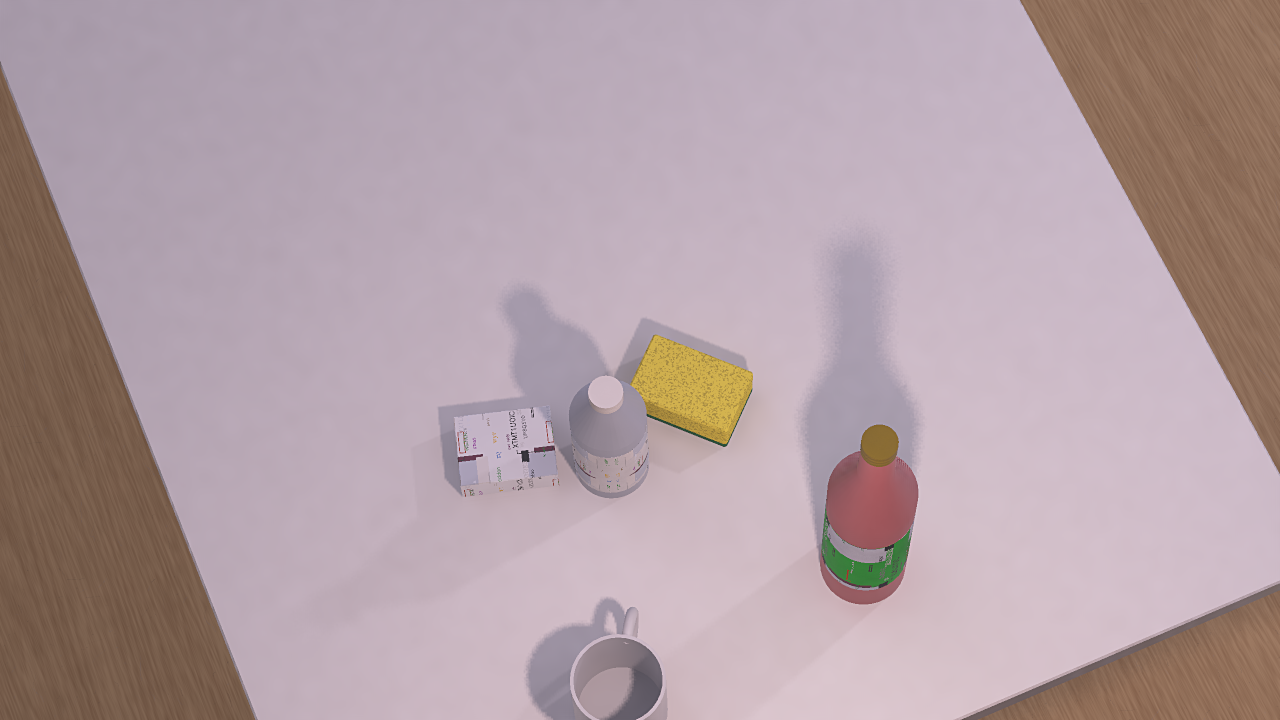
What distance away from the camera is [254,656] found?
8.687 feet

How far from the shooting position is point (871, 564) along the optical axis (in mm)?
2552

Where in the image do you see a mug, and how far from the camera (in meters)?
(619, 678), 2.628 meters

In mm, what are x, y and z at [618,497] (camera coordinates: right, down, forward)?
(-19, 124, 2697)

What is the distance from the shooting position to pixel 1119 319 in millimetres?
2754

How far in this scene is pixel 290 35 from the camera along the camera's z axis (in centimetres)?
288.8

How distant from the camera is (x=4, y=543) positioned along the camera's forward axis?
11.338 feet

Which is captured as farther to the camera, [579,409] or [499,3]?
[499,3]

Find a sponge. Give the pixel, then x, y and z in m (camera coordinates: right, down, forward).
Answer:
(692, 390), at (0.047, 0.027, 2.694)

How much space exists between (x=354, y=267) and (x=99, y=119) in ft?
0.968

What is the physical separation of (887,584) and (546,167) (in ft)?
1.734

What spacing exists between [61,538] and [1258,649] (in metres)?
1.371

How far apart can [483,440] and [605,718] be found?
0.903 ft

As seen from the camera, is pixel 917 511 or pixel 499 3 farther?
pixel 499 3

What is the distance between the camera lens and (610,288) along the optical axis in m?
2.778

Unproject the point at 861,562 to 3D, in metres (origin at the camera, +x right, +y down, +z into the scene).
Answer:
(0.188, 0.172, 2.549)

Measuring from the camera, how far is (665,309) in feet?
9.082

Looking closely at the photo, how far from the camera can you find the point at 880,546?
8.238 ft
